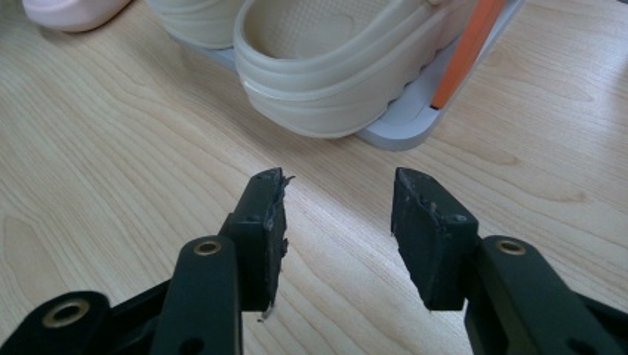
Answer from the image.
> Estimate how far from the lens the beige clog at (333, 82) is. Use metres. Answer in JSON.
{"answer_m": 0.14}
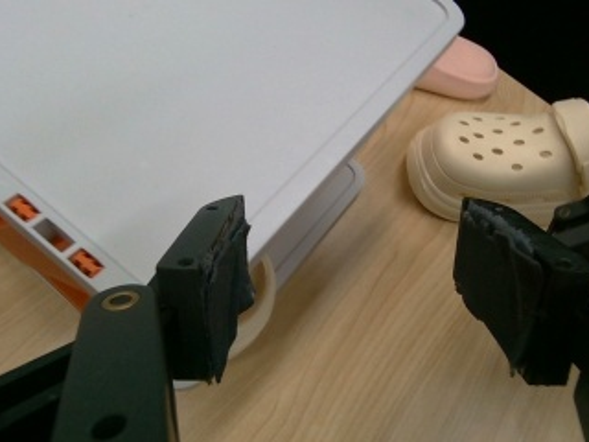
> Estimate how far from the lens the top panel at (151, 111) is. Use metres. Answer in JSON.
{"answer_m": 0.15}
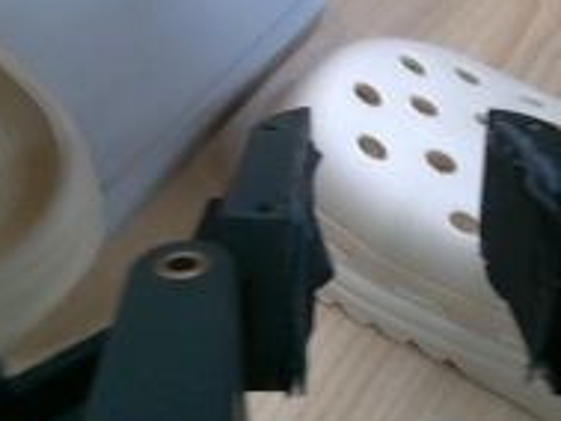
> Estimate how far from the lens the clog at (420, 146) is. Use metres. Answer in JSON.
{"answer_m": 0.20}
